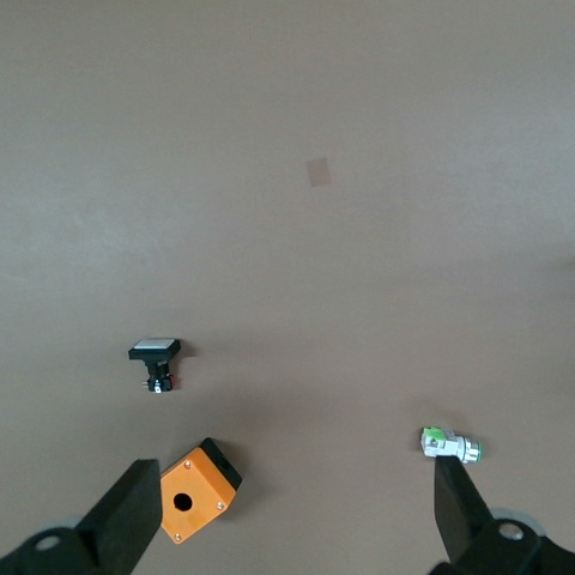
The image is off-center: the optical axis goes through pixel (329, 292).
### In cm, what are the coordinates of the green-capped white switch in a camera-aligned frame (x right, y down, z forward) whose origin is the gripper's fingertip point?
14.5, 10.8, 34.8

